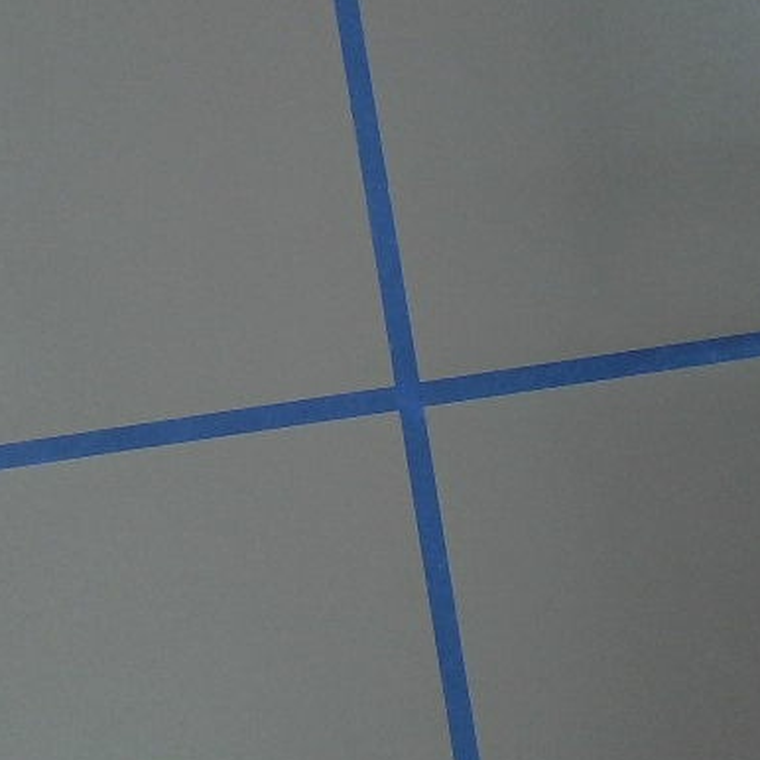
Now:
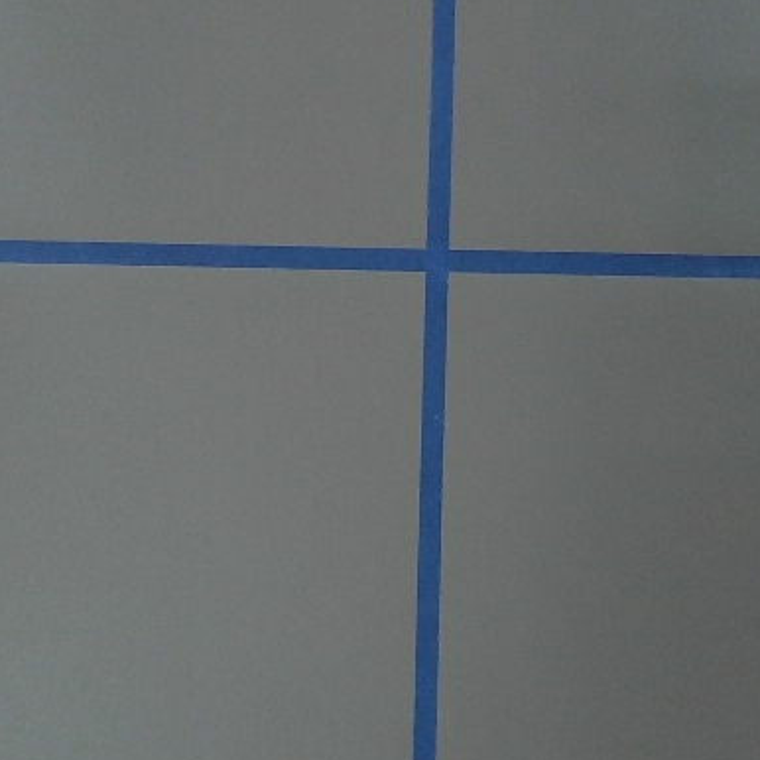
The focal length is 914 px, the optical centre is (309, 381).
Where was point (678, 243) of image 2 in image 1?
[665, 333]
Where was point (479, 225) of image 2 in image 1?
[446, 351]
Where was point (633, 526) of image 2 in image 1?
[675, 650]
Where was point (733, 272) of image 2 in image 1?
[731, 354]
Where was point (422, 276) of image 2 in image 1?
[396, 416]
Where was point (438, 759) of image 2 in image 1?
out of view
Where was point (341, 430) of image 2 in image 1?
[339, 598]
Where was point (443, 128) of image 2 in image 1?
[390, 255]
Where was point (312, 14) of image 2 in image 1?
[228, 160]
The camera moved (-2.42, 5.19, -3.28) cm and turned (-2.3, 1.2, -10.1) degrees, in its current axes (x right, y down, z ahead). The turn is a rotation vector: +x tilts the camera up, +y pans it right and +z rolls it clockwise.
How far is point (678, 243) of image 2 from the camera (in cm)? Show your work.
In image 1: (665, 333)
Lens distortion: small
Without the rotation = (665, 333) rotated by (2.3, -1.2, 10.1) degrees = (650, 358)
Shift in y = 358 - 243 = 115 px
Pixels from centre = 358 - 381 = -23 px
Depth = (focal length * move down - pixels from centre * move ahead) / shift = (914 * 5.19 - (-23) * (-3.28)) / 115 = (4743.66 - 75.44) / 115 = 4668.22 / 115 = 40.6 cm
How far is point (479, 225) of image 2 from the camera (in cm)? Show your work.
In image 1: (446, 351)
Lens distortion: small
Without the rotation = (446, 351) rotated by (2.3, -1.2, 10.1) degrees = (433, 337)
Shift in y = 337 - 225 = 112 px
Pixels from centre = 337 - 381 = -44 px
Depth = (focal length * move down - pixels from centre * move ahead) / shift = (914 * 5.19 - (-44) * (-3.28)) / 112 = (4743.66 - 144.32) / 112 = 4599.34 / 112 = 41.1 cm
